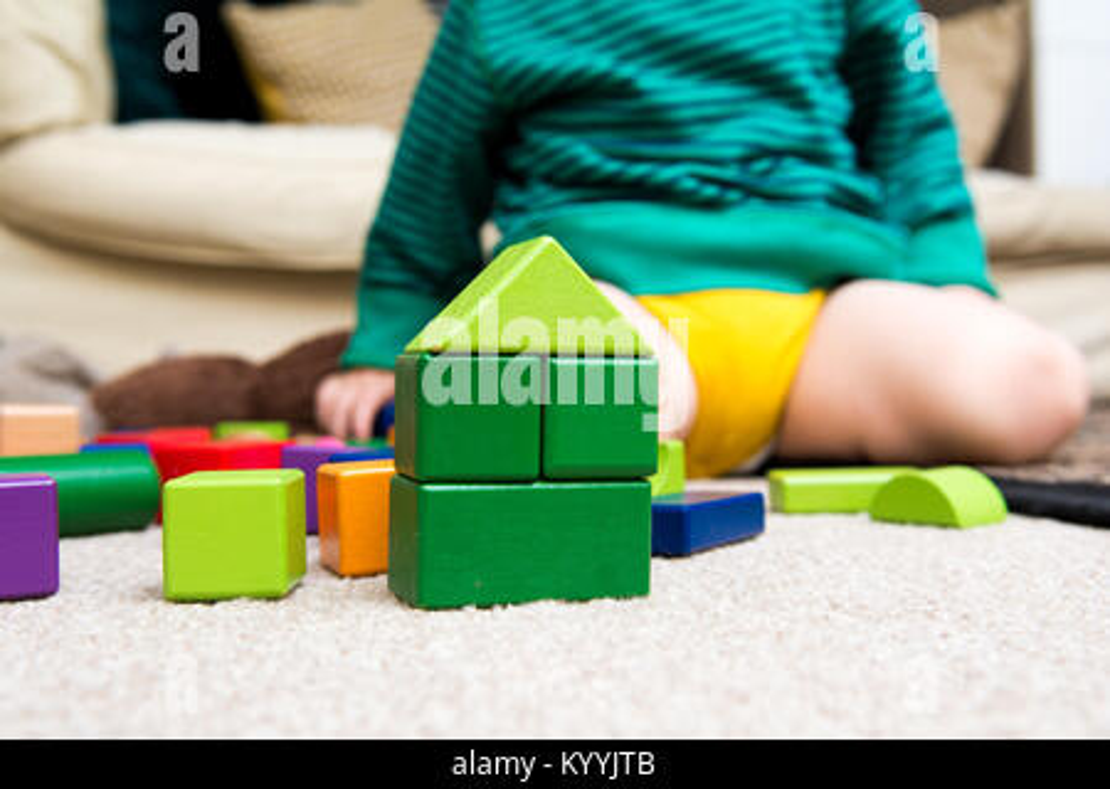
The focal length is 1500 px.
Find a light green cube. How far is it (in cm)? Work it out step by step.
Location: (233, 533)
Edge pixels: (164, 560), (304, 509)
Span in the image = sqrt((304 - 164)**2 + (560 - 509)**2) = 149 px
True span ~ 3.7 cm
Distance = focal length * true span / span in the image = 1500 * 3.7 / 149 = 37.2 cm
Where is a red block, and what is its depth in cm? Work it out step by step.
Location: (215, 457)
Edge pixels: (156, 459), (279, 454)
Span in the image = sqrt((279 - 156)**2 + (459 - 454)**2) = 123 px
True span ~ 4.2 cm
Distance = focal length * true span / span in the image = 1500 * 4.2 / 123 = 51.2 cm
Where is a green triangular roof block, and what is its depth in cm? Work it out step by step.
Location: (531, 311)
Edge pixels: (425, 326), (630, 324)
Span in the image = sqrt((630 - 425)**2 + (326 - 324)**2) = 205 px
True span ~ 5.0 cm
Distance = focal length * true span / span in the image = 1500 * 5.0 / 205 = 36.6 cm
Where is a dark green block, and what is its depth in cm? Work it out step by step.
Location: (519, 543)
Edge pixels: (390, 546), (649, 538)
Span in the image = sqrt((649 - 390)**2 + (546 - 538)**2) = 259 px
True span ~ 6.3 cm
Distance = focal length * true span / span in the image = 1500 * 6.3 / 259 = 36.5 cm
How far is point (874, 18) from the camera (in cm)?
65.4
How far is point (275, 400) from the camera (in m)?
0.731
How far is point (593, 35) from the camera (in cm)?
61.8
